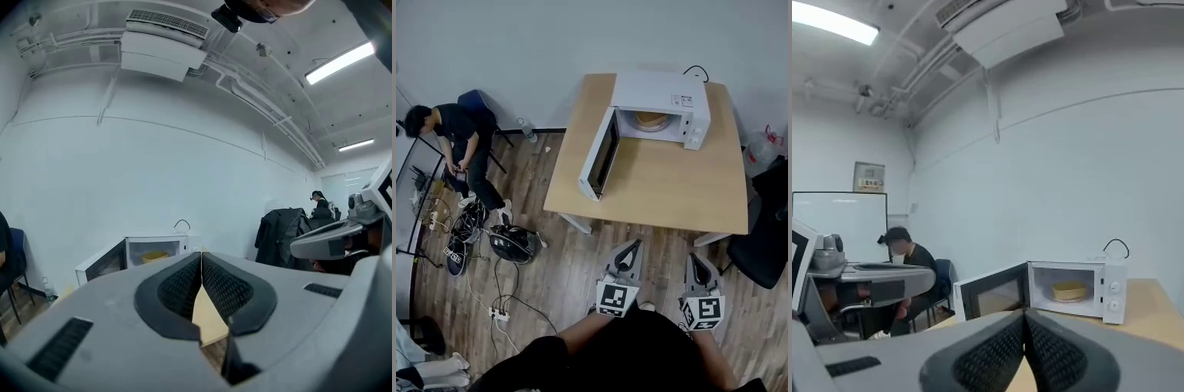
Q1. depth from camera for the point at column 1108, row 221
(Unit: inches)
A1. 34.2

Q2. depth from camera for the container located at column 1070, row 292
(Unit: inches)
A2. 22.2

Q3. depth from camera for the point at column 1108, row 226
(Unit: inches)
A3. 34.0

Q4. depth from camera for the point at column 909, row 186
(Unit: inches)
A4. 100.8

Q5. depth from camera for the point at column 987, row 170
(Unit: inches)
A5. 62.7

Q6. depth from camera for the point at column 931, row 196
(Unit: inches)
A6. 85.1

